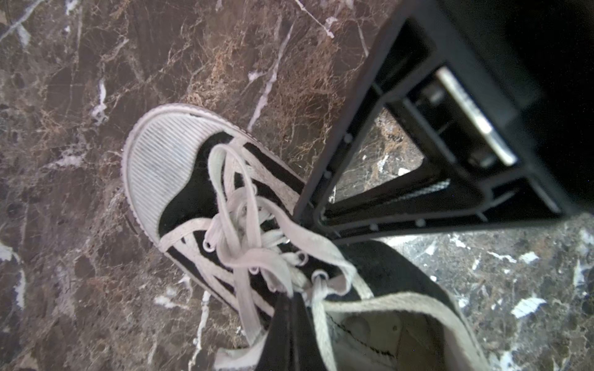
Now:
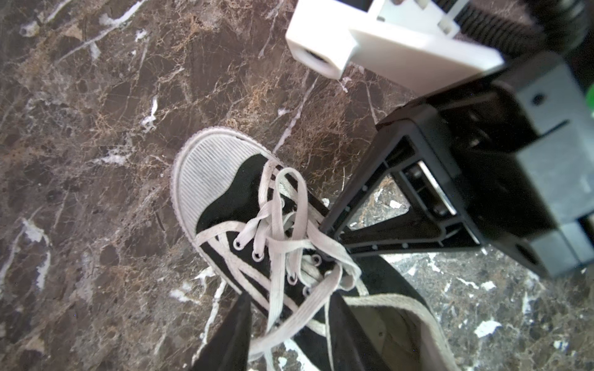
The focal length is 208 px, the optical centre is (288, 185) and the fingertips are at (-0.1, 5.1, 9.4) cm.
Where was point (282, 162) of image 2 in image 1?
[255, 138]
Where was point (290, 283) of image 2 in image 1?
[270, 290]
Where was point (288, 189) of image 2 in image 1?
[260, 171]
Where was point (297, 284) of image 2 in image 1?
[279, 289]
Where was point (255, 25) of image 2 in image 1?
out of view
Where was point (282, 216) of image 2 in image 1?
[256, 205]
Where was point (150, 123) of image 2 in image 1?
[102, 114]
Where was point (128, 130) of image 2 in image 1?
[78, 124]
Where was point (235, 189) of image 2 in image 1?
[198, 179]
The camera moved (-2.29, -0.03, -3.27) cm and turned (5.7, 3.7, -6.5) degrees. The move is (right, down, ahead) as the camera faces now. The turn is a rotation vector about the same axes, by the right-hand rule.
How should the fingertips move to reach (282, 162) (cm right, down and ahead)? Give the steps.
Same point in image 1: (255, 138)
Lens distortion: small
Without the rotation = (255, 138) rotated by (-5.7, -3.7, 6.5) degrees = (246, 155)
Parallax in x = 246 − 282 = -36 px
Pixels from centre = 246 − 288 = -42 px
Depth = (focal length × move right − pixels from centre × move ahead) / parallax = (208 × (-2.29) − (-42) × (-3.27)) / (-36) = (-476.32 − 137.34) / (-36) = -613.66 / (-36) = 17.0 cm
Right of the camera = (x − centre x) × depth / focal length = (282 − 288) × 17.0 / 208 = -0.5 cm
Down from the camera = (y − centre y) × depth / focal length = (162 − 185) × 17.0 / 208 = -1.9 cm
From the fingertips = (right, down, depth) − fingertips = (-0.5, -1.9, 17.0) − (-0.1, 5.1, 9.4) = (-0.4, -7.0, 7.6) cm
Between the fingers? no
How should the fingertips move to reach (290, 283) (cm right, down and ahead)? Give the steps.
Same point in image 1: (270, 290)
Lens distortion: small
Without the rotation = (270, 290) rotated by (-5.7, -3.7, 6.5) degrees = (241, 315)
Parallax in x = 241 − 290 = -49 px
Pixels from centre = 241 − 288 = -47 px
Depth = (focal length × move right − pixels from centre × move ahead) / parallax = (208 × (-2.29) − (-47) × (-3.27)) / (-49) = (-476.32 − 153.69) / (-49) = -630.01 / (-49) = 12.9 cm
Right of the camera ≈ 0.1 cm
Down from the camera ≈ 5.7 cm
From the fingertips = (right, down, depth) − fingertips = (0.1, 5.7, 12.9) − (-0.1, 5.1, 9.4) = (0.2, 0.6, 3.5) cm
Between the fingers? no
